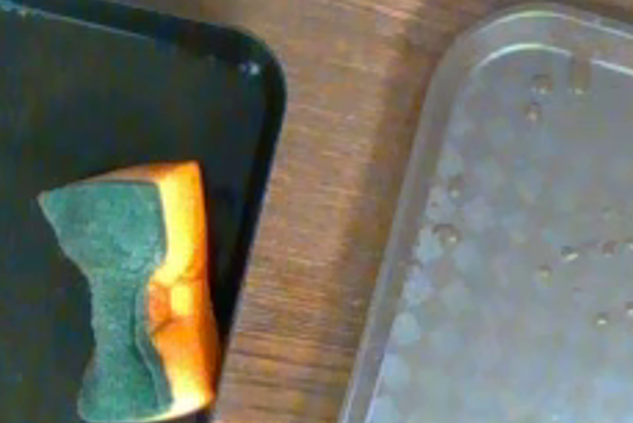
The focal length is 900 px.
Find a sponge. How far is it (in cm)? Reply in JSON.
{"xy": [128, 214], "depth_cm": 32.2}
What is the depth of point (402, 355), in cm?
37.2
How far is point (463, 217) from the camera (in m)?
0.373
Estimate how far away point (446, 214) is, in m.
0.372
